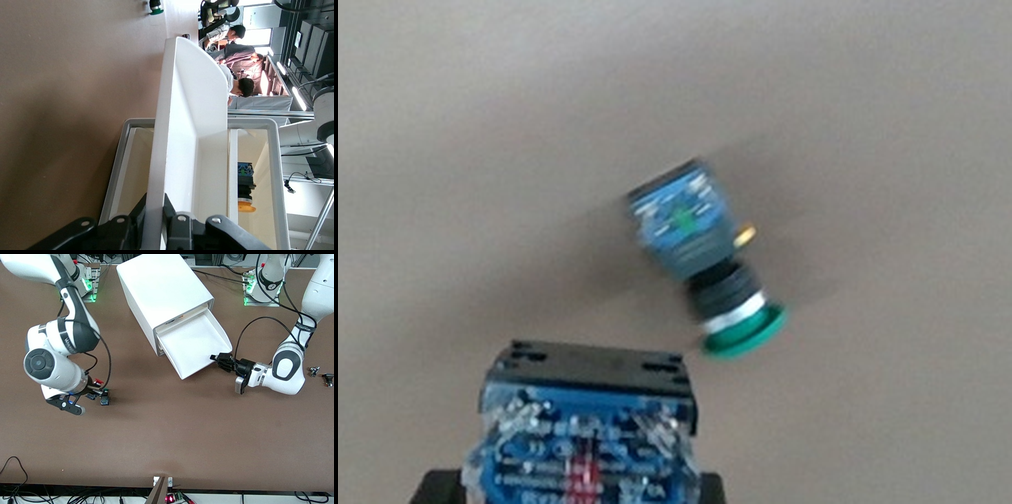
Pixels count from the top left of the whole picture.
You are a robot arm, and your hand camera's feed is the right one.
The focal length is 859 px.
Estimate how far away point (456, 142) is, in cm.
35.9
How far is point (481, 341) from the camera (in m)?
0.377
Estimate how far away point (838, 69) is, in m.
0.355
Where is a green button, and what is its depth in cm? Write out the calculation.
Location: (701, 255)
Opposite edges: (660, 177), (761, 341)
Apparent size = √((761 - 660)² + (341 - 177)²) = 193 px
Actual size ≈ 7.8 cm
Depth = focal length × actual size / apparent size = 859 × 7.8 / 193 = 34.7 cm
